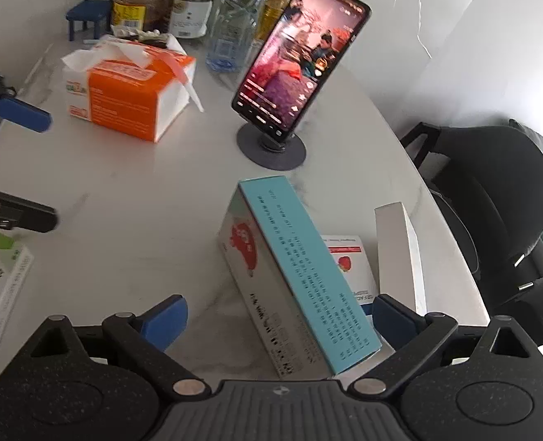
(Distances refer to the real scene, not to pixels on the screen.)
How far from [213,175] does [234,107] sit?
7.6 centimetres

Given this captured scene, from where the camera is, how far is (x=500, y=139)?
0.768 m

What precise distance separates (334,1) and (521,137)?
34.93 inches

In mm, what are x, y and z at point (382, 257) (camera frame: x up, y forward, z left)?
(-33, 264, -100)

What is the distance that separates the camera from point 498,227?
2.684 ft

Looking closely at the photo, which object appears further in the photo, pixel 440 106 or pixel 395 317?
pixel 440 106

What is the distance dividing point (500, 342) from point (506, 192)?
1010 mm

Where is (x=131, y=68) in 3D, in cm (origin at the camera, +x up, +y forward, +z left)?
(15.2, 26.0, 14.2)

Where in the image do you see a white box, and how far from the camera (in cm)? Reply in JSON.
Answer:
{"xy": [399, 253], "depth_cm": 25.5}

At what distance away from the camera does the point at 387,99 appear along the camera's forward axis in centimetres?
75.7

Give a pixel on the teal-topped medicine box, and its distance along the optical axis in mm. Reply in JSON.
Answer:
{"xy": [298, 270], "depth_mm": 184}

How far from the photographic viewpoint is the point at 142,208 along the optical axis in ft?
0.854

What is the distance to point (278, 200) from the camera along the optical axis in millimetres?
210

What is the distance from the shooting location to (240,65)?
426 millimetres

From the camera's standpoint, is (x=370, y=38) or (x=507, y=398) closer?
(x=507, y=398)

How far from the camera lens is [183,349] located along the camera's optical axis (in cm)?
20.6

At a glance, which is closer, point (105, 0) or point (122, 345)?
point (122, 345)

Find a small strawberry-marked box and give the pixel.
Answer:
(350, 266)

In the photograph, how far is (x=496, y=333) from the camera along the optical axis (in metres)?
0.067

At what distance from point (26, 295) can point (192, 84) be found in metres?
0.335
